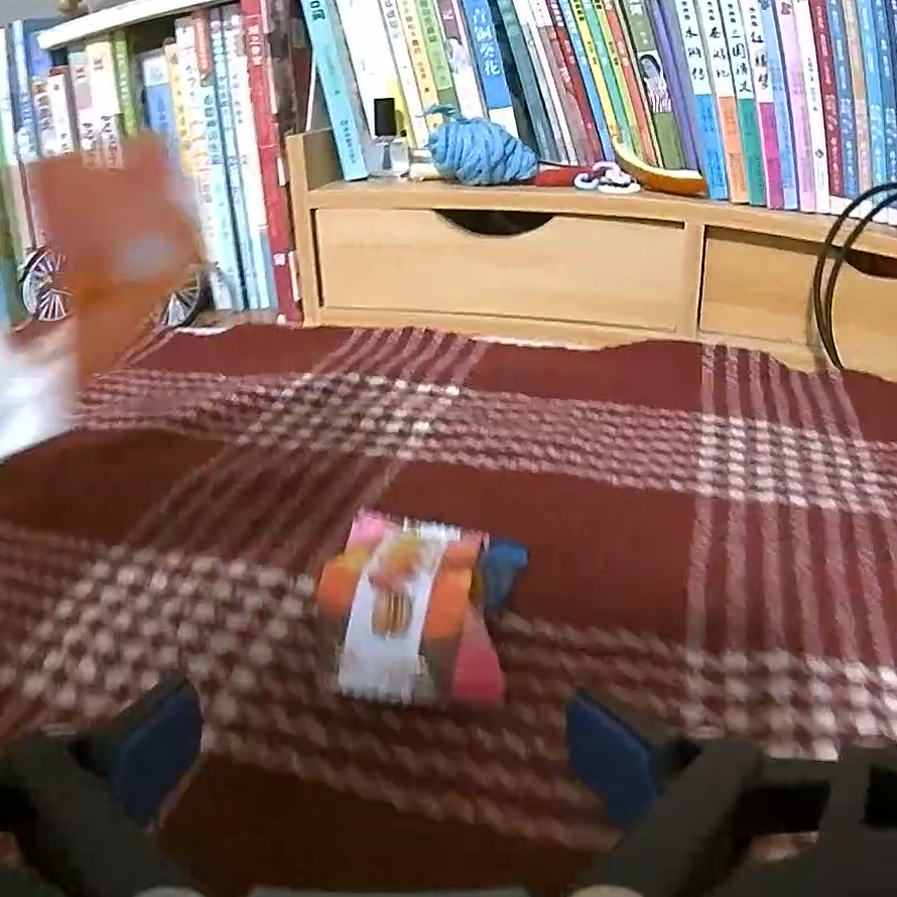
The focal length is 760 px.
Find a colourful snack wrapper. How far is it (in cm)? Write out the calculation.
Location: (401, 598)
Opposite edges: (316, 596), (486, 624)
Apparent size = sqrt((486 - 316)**2 + (624 - 596)**2) = 172 px
True size ~ 4.5 cm
Distance = focal length * true size / apparent size = 760 * 4.5 / 172 = 19.9 cm
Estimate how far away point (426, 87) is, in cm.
45.0
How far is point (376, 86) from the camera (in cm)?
45.3
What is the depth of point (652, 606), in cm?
22.6
